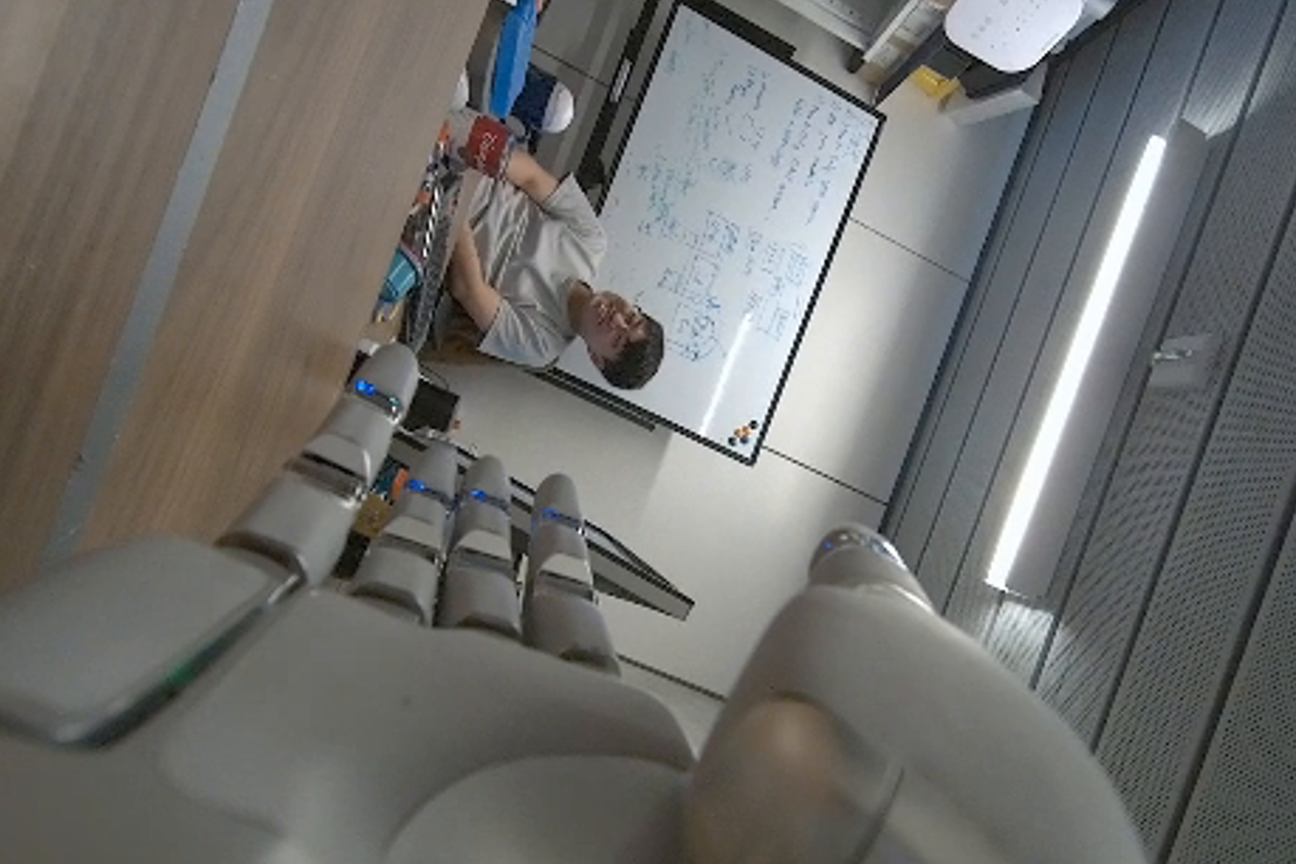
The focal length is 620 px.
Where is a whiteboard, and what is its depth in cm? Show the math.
Position in the image: (749, 139)
Edges: (610, 194), (821, 274)
Span in the image = sqrt((821 - 610)^2 + (274 - 194)^2) = 226 px
True span: about 70.5 cm
Depth = focal length * true span / span in the image = 620 * 70.5 / 226 = 193.4 cm
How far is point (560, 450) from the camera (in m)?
2.101
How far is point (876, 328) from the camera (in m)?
2.236
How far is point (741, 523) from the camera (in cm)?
219.4
